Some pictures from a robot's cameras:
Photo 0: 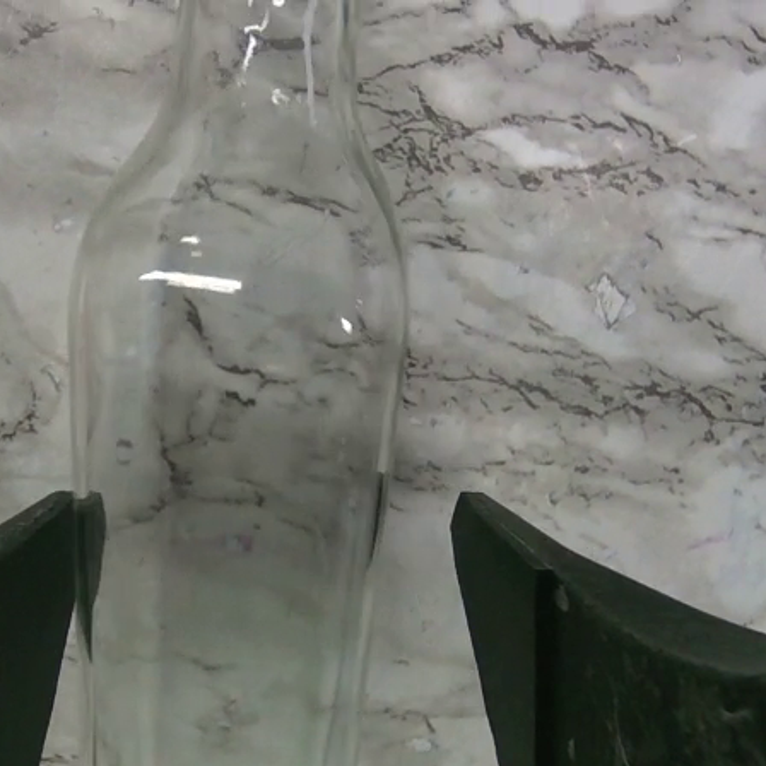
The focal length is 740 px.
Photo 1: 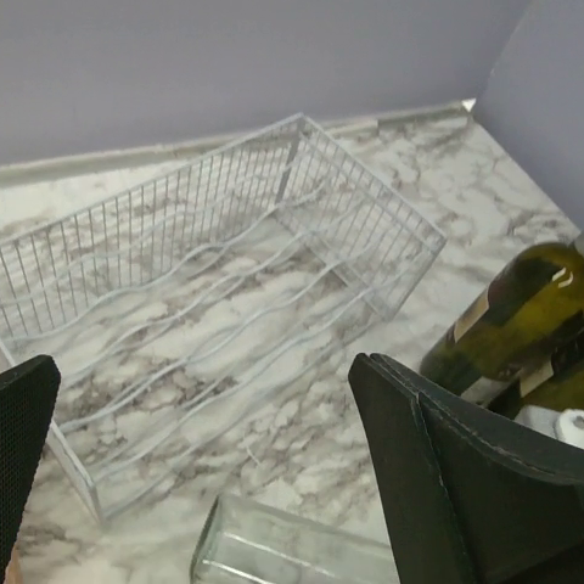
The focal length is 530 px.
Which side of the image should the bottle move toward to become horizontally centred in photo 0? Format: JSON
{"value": "right"}

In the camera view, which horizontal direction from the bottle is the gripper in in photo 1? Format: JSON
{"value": "left"}

